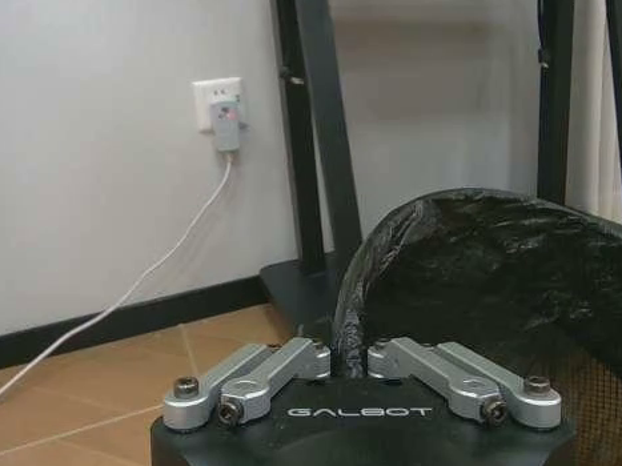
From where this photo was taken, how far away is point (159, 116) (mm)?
877 millimeters.
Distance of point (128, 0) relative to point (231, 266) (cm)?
49.0 centimeters.
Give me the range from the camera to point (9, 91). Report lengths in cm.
79.2 centimeters.
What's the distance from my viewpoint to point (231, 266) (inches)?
39.4 inches.
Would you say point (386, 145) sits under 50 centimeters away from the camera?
No.
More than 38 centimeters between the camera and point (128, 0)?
Yes.
